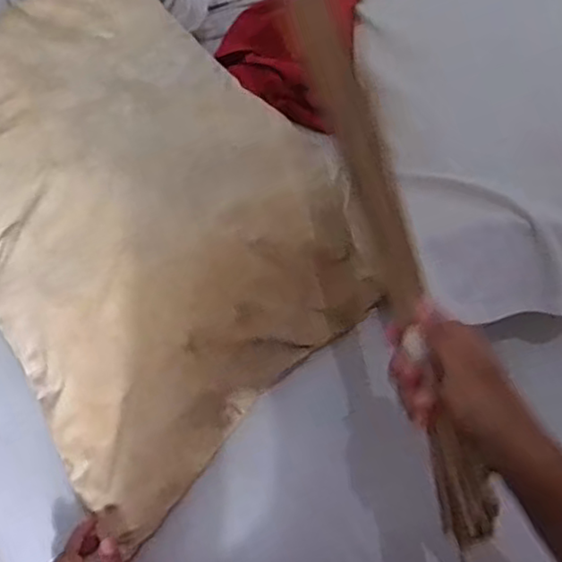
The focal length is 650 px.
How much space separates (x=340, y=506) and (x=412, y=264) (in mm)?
256

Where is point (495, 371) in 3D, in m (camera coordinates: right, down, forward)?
(0.134, 0.056, 0.425)

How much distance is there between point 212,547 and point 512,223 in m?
0.386

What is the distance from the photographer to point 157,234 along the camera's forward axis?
610mm

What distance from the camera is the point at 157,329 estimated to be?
0.595 metres

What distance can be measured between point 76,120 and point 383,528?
19.13 inches

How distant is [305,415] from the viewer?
64.9 cm

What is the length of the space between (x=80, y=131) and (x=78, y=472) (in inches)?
12.87

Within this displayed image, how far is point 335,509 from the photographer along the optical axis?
612 millimetres

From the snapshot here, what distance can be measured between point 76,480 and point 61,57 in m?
0.454

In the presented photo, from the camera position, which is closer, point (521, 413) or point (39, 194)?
point (521, 413)

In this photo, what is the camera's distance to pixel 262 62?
871 millimetres

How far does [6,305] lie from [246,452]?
0.271 m

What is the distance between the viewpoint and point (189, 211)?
62.6 centimetres

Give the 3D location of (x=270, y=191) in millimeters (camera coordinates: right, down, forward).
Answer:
(-11, -93, 659)

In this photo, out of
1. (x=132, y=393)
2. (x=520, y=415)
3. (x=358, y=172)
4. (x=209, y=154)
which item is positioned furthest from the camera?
(x=209, y=154)

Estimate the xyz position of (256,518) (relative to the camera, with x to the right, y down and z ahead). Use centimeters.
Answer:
(-2.3, 20.8, 60.4)

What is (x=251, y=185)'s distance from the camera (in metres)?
0.653

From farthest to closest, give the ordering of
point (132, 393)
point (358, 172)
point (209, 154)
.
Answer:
point (209, 154) > point (132, 393) > point (358, 172)

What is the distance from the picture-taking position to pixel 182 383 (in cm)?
59.9

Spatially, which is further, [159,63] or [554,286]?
[159,63]

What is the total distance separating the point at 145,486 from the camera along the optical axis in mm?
588

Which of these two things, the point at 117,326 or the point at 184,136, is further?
the point at 184,136
